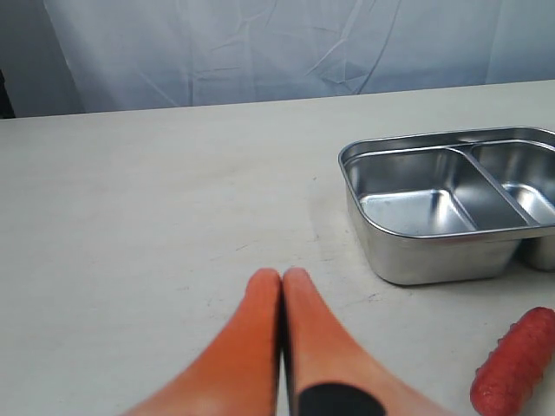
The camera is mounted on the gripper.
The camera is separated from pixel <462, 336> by 304 millimeters.
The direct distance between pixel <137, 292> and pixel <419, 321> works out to 223 millimeters.
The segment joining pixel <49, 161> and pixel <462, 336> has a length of 502 millimeters.
